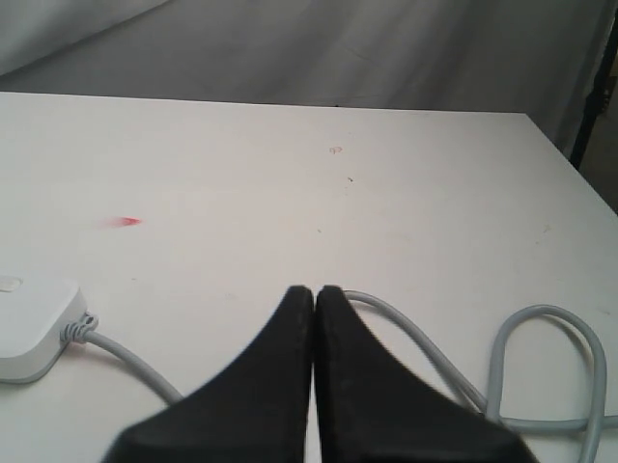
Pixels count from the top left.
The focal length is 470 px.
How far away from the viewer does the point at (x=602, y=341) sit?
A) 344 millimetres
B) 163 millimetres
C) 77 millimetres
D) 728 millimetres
A)
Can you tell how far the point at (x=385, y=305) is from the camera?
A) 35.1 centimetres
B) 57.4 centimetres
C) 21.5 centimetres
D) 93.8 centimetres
A)
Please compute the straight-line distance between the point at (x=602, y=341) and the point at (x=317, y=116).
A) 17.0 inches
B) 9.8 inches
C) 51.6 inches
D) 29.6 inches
A)
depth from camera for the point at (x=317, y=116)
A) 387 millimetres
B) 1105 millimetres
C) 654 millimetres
C)
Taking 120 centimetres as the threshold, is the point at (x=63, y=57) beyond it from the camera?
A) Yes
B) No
B)
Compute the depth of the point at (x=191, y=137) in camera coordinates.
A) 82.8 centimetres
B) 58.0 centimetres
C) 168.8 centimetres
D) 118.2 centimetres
B)
